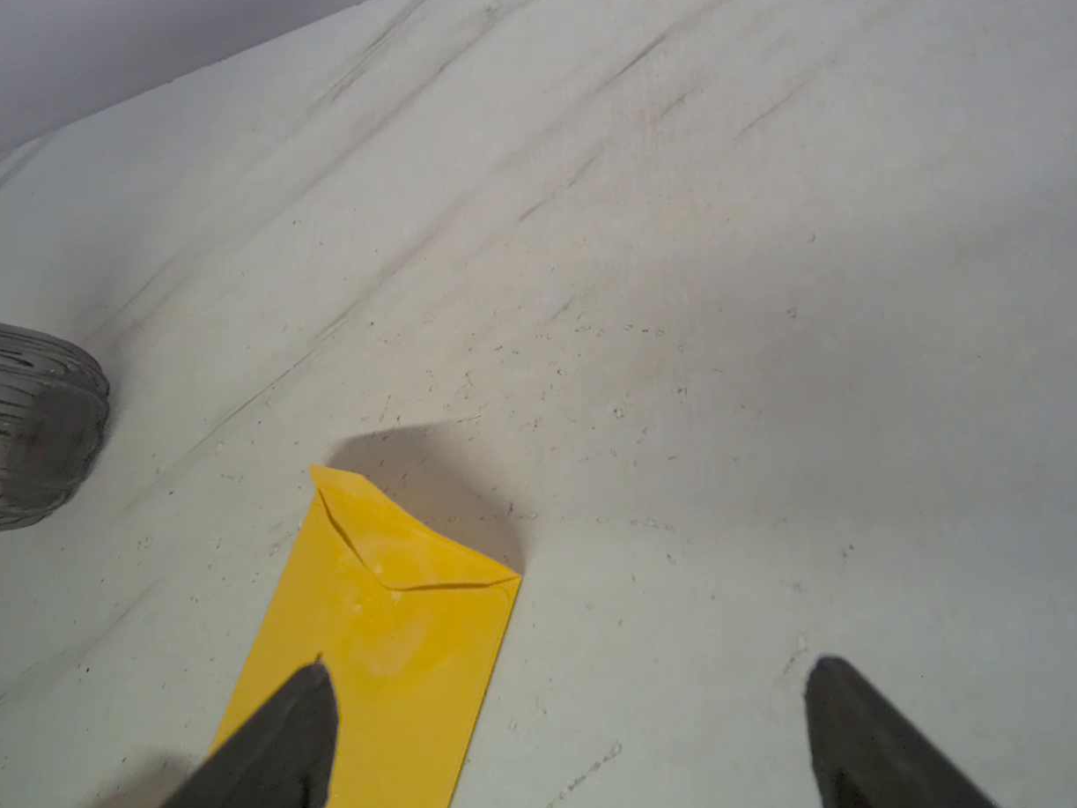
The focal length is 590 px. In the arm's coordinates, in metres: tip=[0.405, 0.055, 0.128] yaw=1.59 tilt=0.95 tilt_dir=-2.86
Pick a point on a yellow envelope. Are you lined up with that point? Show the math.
Yellow envelope: at (389, 601)
Going straight down, the gripper lands at: (688, 675)
Offset right in the picture ~ -0.116 m
Offset up in the picture ~ 0.022 m
Picture right, in the arm's axes = (cos(yaw), sin(yaw)) = (cos(1.59), sin(1.59)) = (-0.019, 1.000)
Picture up, in the arm's axes = (-sin(yaw), cos(yaw)) = (-1.000, -0.019)
Move = offset right * picture right + offset up * picture up = -0.116 * (-0.019, 1.000) + 0.022 * (-1.000, -0.019) = (-0.020, -0.116) m
Goal = tip + move = (0.405, 0.055) + (-0.020, -0.116) = (0.385, -0.061) m
Length of the move = sqrt((-0.020)**2 + (-0.116)**2) = 0.118 m
Lined up (within 0.02 m)? 0.118 >= 0.02, so no
